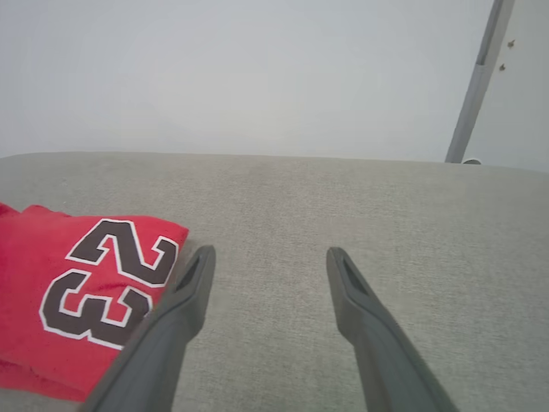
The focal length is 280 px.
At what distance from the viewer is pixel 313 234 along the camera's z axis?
262 mm

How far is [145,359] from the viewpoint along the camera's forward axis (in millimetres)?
61

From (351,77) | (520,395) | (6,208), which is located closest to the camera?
(520,395)

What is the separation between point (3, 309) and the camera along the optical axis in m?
0.190

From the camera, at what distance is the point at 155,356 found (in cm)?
6.3

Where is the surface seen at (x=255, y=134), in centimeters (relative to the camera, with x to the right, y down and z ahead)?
(-4.2, -15.1, 59.6)

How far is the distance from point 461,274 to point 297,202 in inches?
6.18

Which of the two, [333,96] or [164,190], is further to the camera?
[333,96]

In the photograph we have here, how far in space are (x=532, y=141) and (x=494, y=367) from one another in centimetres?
55.8

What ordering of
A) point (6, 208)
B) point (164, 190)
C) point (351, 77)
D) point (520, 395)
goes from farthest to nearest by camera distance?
point (351, 77)
point (164, 190)
point (6, 208)
point (520, 395)

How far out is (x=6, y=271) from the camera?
0.204 metres

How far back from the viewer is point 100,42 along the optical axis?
509 mm

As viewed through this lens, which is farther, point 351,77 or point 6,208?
point 351,77

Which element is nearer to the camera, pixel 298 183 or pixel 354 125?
pixel 298 183

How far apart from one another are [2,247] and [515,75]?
2.423ft

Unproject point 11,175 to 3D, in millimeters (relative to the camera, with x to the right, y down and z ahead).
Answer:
(-463, -53, 465)

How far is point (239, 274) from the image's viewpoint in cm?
23.5

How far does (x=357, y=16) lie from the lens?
1.464ft

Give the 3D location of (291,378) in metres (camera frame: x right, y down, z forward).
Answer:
(0.011, 0.108, 0.174)

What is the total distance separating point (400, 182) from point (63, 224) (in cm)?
33.7

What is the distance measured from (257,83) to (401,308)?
1.531ft

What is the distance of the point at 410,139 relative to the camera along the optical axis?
1.802 feet

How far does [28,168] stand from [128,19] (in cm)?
32.5
